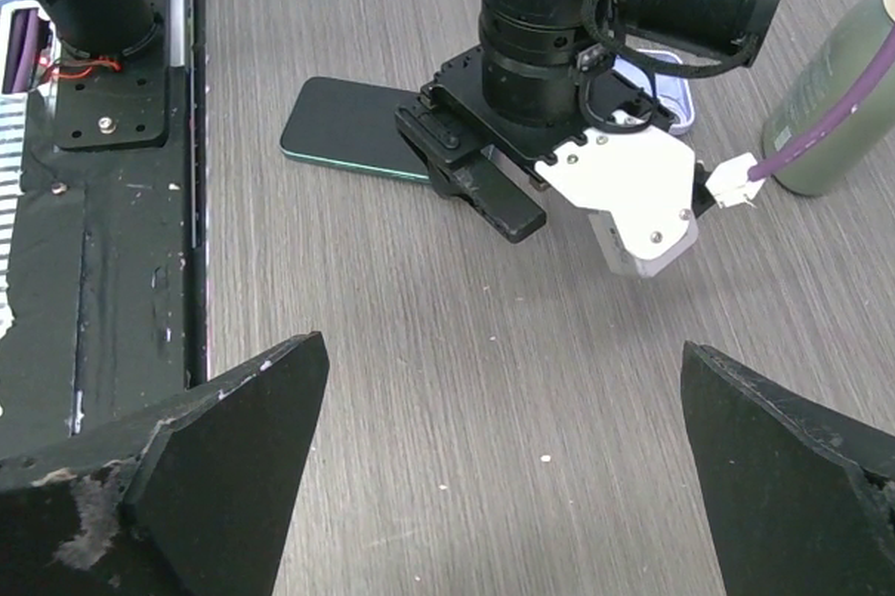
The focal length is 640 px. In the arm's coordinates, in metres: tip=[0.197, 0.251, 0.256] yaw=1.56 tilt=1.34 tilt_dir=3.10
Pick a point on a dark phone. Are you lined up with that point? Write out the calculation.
Dark phone: at (340, 135)
Where the gripper would land if it went straight down: (456, 495)
Error right in the image ≈ -0.091 m
Error up in the image ≈ 0.237 m
Image right, in the arm's axes = (cos(yaw), sin(yaw)) = (cos(1.56), sin(1.56)) = (0.011, 1.000)
Image up, in the arm's axes = (-sin(yaw), cos(yaw)) = (-1.000, 0.011)
Move = error right * image right + error up * image up = -0.091 * (0.011, 1.000) + 0.237 * (-1.000, 0.011) = (-0.238, -0.088) m
New position = tip + move = (0.197, 0.251) + (-0.238, -0.088) = (-0.041, 0.163) m
Distance to move = sqrt((-0.238)^2 + (-0.088)^2) = 0.254 m
Lined up (within 0.02 m)? 0.254 >= 0.02, so no
